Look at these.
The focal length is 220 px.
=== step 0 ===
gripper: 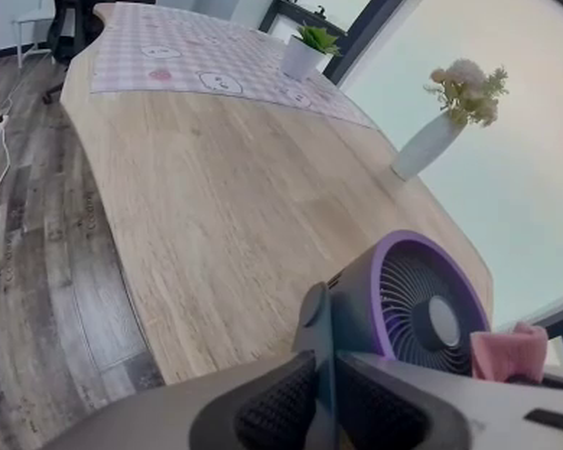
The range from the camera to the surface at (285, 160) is 29.9 centimeters.
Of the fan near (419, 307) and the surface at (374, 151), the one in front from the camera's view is the fan near (419, 307).
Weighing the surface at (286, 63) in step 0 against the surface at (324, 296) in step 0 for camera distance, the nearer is the surface at (324, 296) in step 0.
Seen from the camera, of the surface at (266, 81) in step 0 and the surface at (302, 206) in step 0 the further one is the surface at (266, 81) in step 0.
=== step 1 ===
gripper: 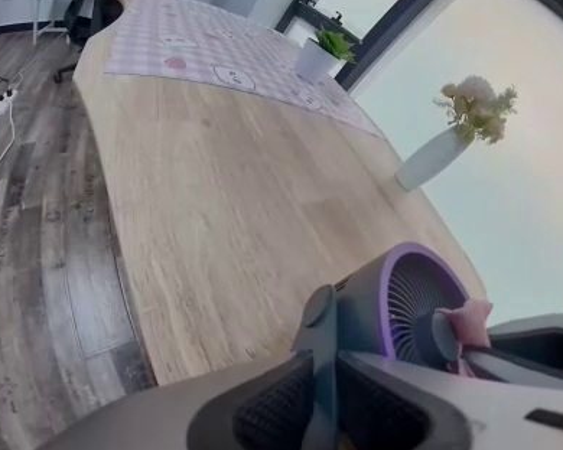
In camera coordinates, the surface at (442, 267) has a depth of 15.4 centimeters.
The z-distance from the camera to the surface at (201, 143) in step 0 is 25.2 centimeters.
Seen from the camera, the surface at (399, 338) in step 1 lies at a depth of 12.4 centimeters.
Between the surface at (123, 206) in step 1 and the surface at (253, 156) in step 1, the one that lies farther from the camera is the surface at (253, 156) in step 1.
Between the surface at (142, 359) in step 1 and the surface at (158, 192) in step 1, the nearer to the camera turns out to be the surface at (142, 359) in step 1.
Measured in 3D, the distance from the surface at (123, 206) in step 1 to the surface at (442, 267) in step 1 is 26.7 centimeters.
